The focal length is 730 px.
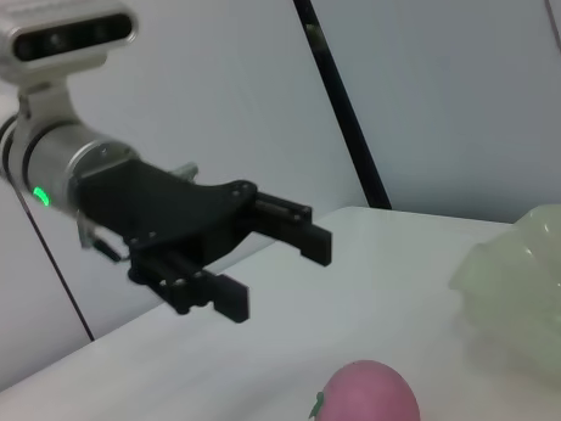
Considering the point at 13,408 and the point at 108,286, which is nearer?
the point at 13,408

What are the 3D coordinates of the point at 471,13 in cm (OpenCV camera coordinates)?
(17.8, -18.3, 68.0)

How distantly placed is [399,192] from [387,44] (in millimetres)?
218

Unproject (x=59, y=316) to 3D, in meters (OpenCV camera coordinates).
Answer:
(-0.255, 0.123, 0.867)

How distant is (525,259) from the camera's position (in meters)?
0.554

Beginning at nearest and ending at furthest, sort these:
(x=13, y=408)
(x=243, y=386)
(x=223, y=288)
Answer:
(x=223, y=288) → (x=243, y=386) → (x=13, y=408)

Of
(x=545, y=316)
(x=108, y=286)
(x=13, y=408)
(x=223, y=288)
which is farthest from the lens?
(x=108, y=286)

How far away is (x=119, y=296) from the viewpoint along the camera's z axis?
35.26 inches

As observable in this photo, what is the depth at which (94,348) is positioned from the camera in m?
0.848

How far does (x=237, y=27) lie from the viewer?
92.1 centimetres

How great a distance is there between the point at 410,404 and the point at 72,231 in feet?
1.762

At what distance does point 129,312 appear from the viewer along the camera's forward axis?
0.902 m

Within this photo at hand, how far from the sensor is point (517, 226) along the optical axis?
573 millimetres

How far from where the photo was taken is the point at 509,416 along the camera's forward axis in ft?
1.455

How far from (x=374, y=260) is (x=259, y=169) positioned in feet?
0.796

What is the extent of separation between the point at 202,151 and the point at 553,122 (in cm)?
43.2

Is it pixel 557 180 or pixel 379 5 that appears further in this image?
pixel 379 5

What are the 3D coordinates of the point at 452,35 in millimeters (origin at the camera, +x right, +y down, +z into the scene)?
(169, -172, 721)

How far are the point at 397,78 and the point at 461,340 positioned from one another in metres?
0.386

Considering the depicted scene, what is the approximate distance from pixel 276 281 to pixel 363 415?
0.405 meters

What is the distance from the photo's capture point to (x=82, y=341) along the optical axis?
2.894 feet

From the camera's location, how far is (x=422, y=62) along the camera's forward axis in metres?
0.785
